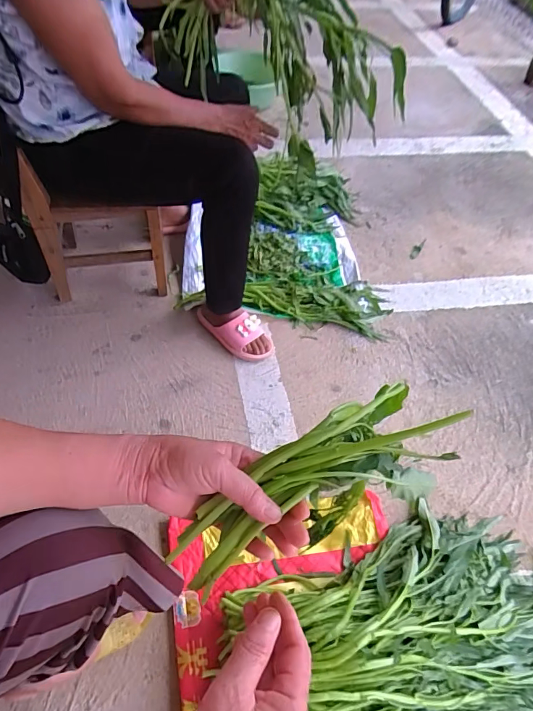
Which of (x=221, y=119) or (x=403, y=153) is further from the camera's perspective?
(x=403, y=153)

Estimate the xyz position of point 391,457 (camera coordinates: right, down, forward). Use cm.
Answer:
(10.9, 9.3, 37.7)

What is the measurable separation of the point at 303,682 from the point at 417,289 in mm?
1170

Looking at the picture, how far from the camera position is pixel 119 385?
0.978m

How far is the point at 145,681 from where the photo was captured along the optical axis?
0.622 metres

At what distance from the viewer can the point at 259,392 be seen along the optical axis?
3.332 feet

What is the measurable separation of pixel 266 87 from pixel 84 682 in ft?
5.589

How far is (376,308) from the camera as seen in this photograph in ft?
4.001

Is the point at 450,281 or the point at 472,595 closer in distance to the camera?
the point at 472,595

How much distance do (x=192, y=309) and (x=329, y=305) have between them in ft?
1.196

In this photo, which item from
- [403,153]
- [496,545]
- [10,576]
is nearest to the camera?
[10,576]

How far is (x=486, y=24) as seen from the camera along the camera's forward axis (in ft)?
7.692

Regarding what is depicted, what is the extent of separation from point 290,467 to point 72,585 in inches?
7.75

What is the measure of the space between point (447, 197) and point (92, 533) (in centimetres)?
156.5

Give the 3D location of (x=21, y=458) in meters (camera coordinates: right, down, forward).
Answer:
(-0.191, 0.082, 0.307)

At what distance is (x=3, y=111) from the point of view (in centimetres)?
78.2

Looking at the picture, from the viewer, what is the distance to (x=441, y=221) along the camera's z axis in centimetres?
147.5

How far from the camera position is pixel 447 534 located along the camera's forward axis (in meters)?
0.825

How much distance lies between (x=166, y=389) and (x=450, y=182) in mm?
1233

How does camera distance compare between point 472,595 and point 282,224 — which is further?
point 282,224

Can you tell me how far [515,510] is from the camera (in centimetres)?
91.2

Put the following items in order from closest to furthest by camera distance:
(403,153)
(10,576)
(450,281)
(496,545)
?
(10,576) → (496,545) → (450,281) → (403,153)

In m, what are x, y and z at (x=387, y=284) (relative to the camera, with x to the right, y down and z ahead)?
(0.338, -0.185, 1.290)
